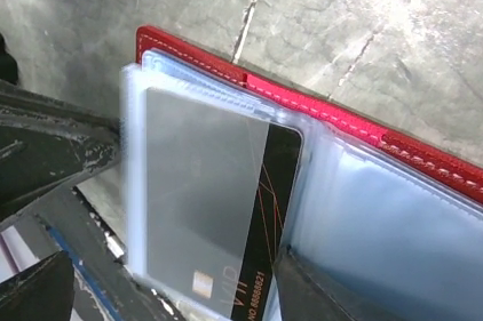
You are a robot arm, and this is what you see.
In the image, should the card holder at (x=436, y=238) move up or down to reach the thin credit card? up
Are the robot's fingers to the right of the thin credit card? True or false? false
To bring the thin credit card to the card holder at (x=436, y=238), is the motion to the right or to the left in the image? right
